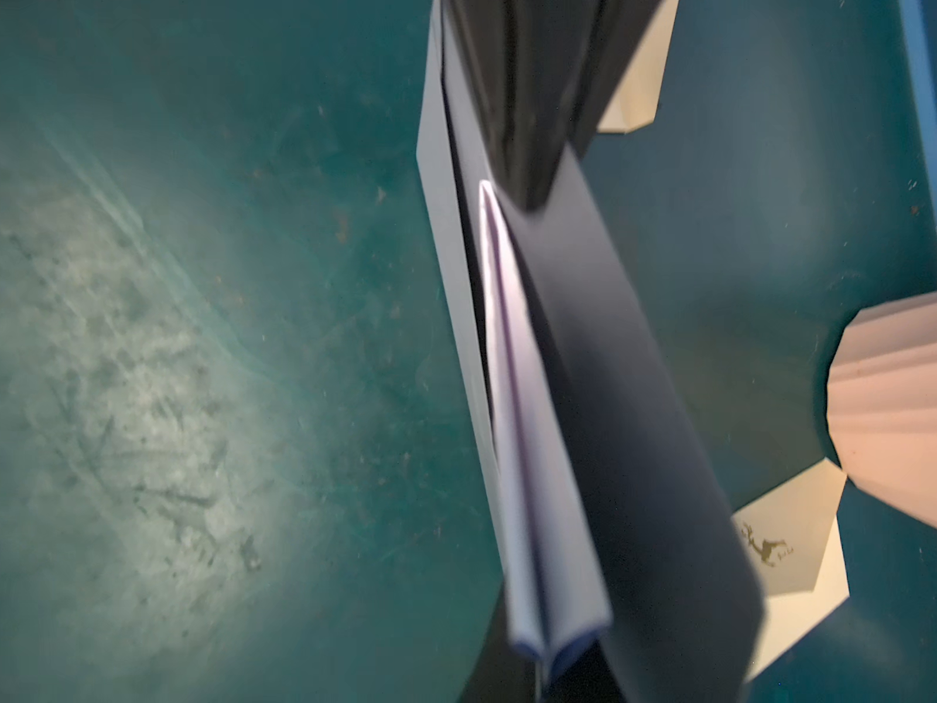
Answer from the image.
Q: A vertical line starts at the photo's centre and slides sideways. To cross the cream envelope located at (789, 523) before reaching a side edge, which way should it slide, right or left?
A: right
Q: Where should a robot be, left or right of the cream envelope located at (789, 523), to push it away from the side edge of the picture it's nearest?
A: right
